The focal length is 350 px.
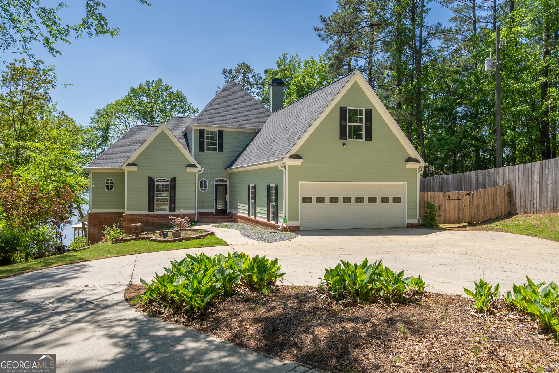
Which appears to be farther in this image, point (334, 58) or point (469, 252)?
point (334, 58)

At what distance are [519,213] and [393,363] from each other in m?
17.2

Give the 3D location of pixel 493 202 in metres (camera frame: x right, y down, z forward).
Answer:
(10.74, 0.81, 17.45)

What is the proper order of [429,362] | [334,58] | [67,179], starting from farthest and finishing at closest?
[334,58], [67,179], [429,362]

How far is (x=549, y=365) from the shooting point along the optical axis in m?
3.20

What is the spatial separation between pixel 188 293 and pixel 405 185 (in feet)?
46.8

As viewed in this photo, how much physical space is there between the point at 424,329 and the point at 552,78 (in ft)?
86.2

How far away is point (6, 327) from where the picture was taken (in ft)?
15.6

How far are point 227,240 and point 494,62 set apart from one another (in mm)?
17567

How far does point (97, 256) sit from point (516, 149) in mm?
29253

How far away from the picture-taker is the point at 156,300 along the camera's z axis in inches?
209

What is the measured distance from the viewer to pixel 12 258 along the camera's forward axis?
40.4 feet

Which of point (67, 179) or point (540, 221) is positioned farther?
point (67, 179)

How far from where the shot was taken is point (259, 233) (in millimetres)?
14844

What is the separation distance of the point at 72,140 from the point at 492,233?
31652 millimetres

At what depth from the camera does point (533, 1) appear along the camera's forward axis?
23328mm

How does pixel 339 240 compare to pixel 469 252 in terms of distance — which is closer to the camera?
pixel 469 252

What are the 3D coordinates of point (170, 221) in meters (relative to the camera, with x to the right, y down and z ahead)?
(-5.85, 1.90, 18.70)

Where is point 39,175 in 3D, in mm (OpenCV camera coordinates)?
(-11698, -531, 16953)

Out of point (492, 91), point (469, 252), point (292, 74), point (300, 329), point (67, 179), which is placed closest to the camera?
point (300, 329)

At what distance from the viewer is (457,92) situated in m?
27.4

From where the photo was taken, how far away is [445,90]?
3011cm

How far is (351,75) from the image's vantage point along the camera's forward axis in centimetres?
1555
